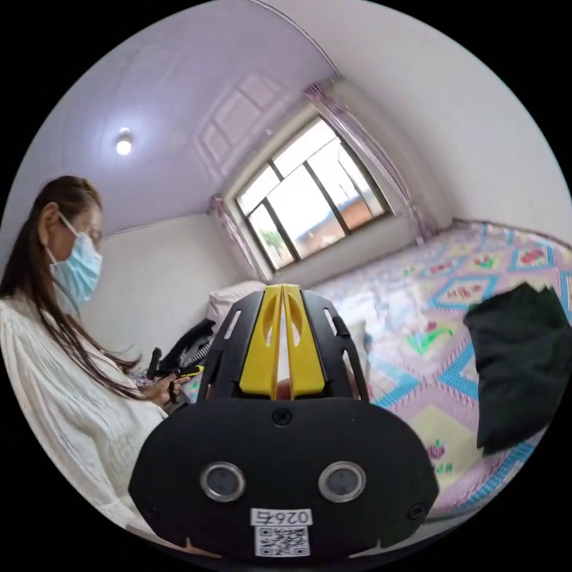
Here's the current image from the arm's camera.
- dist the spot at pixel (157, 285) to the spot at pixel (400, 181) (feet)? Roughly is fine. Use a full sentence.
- As the crow flies, the spot at pixel (157, 285) to the spot at pixel (400, 181) is 11ft.
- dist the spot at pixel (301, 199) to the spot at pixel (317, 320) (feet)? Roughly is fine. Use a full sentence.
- As the crow flies, the spot at pixel (301, 199) to the spot at pixel (317, 320) is 8ft.
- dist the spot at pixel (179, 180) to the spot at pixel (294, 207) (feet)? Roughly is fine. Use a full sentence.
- As the crow flies, the spot at pixel (179, 180) to the spot at pixel (294, 207) is 6ft.
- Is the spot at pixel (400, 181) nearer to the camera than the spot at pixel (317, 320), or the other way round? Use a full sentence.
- In the comparison between the spot at pixel (317, 320) and the spot at pixel (400, 181), the closer to the camera is the spot at pixel (317, 320).
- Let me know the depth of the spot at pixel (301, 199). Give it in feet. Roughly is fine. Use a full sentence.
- The camera is separated from the spot at pixel (301, 199) by 7ft.
